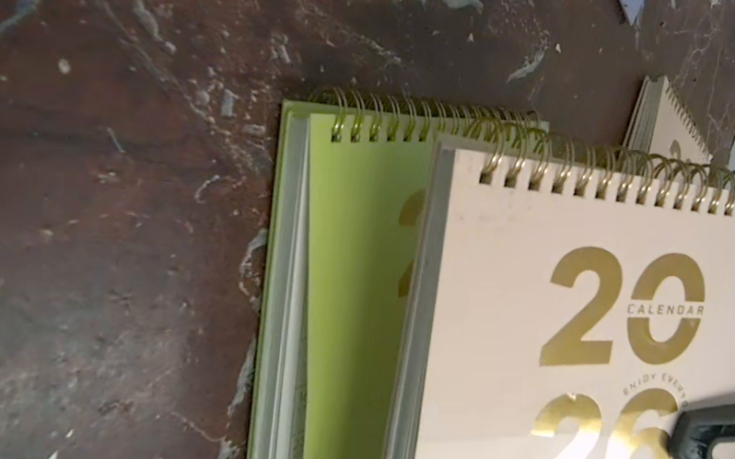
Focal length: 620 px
1. Estimate the camera's range to point column 656, row 337. Use millimetres. Digits only.
206
2. Estimate the camera's range to point column 100, row 103. Use millimetres. Digits only.
155
3. Estimate the camera's range to the lime green spiral-bound desk calendar at column 347, row 311. Use millimetres. Digits only.
205
4. Estimate the camera's range to point column 389, row 132. Use millimetres. Digits only.
208
5. Estimate the camera's range to point column 190, row 328. Use millimetres. Digits only.
189
6. Estimate the camera's range to point column 411, row 369. Use millimetres. Digits only.
178
7. Would point column 78, row 429 be more than 400 mm from the camera in this shot?
No
